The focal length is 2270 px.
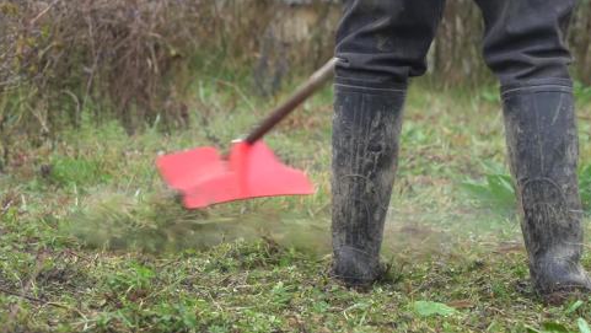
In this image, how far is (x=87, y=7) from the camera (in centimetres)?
1016

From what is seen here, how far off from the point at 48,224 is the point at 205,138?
3.59 m

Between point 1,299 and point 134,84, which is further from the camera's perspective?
point 134,84

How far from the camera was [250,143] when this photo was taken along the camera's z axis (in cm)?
670

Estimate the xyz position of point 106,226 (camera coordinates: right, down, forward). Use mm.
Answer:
(-570, 181, 6838)

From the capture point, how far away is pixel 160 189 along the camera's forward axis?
7.58 metres

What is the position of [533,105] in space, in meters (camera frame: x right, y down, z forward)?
(0.55, -0.14, 5.20)

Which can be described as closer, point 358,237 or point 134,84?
point 358,237

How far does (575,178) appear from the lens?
5274 millimetres

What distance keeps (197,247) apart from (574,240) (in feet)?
5.62

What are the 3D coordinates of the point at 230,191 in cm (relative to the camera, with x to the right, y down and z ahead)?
(-19, 7, 661)

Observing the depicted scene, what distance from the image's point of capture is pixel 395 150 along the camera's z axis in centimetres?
566

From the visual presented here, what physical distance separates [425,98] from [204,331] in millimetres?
8736

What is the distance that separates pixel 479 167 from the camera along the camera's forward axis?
10013 millimetres

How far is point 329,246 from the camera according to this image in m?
6.57

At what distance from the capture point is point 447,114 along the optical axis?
495 inches

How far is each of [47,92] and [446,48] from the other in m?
4.30

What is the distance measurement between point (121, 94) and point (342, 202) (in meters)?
5.09

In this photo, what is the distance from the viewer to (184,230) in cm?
677

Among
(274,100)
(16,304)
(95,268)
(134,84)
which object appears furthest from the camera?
(274,100)

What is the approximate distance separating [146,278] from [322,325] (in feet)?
2.45

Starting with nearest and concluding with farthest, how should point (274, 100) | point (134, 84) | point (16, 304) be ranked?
point (16, 304)
point (134, 84)
point (274, 100)

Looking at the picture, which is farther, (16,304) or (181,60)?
(181,60)
